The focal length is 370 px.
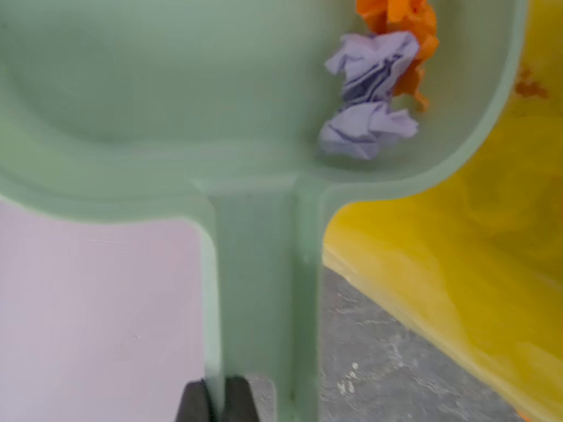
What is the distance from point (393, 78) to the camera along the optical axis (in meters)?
0.116

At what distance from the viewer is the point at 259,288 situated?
0.300 ft

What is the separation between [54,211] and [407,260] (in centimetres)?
13.1

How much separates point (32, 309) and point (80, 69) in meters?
0.394

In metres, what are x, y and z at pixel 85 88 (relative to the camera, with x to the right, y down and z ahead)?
(-0.051, -0.030, 0.087)

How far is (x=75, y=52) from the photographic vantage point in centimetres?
8.4

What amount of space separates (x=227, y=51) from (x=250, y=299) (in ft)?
0.215

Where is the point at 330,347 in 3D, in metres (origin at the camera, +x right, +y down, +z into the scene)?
(0.050, 0.144, 0.445)

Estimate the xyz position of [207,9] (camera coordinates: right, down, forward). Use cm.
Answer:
(-2.1, -5.3, 9.9)

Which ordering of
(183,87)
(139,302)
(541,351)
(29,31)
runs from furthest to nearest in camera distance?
1. (139,302)
2. (541,351)
3. (183,87)
4. (29,31)

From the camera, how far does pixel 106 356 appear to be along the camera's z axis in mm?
443

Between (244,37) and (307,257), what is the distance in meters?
0.062

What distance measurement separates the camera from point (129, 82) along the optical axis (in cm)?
9.3

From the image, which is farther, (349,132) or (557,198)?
(557,198)

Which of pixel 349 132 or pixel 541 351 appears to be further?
pixel 541 351

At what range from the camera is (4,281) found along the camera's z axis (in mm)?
351

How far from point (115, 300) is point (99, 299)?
0.023 m

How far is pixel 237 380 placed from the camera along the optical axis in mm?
91

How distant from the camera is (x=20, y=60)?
0.078 meters

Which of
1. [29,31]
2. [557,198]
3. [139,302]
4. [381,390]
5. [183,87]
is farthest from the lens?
[139,302]

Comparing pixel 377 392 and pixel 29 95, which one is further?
pixel 377 392

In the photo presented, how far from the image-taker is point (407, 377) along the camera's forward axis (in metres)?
0.392

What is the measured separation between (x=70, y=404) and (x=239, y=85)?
45.7 cm
